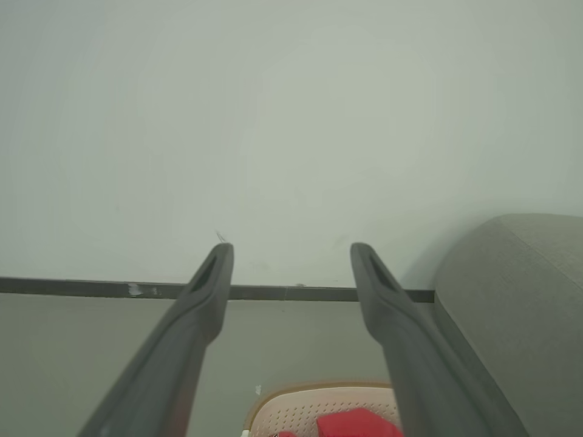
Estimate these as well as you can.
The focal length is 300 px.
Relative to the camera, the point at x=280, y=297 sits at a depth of 70.5 centimeters.
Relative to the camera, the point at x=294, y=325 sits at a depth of 65.1 centimeters.
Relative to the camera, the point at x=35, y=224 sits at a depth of 54.8 centimeters.
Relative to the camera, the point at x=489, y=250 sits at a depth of 55.1 centimeters.
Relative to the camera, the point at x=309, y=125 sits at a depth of 49.5 centimeters.
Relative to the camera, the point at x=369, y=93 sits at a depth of 47.3 centimeters.
